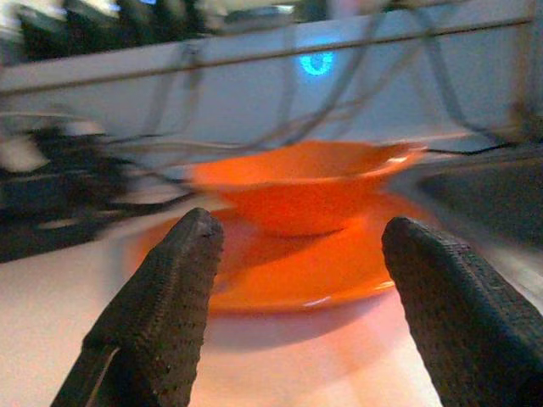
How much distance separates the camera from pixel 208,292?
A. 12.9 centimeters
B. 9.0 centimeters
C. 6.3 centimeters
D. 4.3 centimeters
B.
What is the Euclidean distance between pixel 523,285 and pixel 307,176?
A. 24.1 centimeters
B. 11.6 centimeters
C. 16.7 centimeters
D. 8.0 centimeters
A.
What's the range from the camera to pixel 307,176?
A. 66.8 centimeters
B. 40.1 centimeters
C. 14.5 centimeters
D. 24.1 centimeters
B.
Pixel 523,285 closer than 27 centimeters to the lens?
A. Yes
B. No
A.
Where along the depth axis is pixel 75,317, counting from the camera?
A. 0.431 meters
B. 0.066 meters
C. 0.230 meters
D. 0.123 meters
C.
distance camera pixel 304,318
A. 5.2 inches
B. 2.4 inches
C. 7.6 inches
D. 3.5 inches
C.
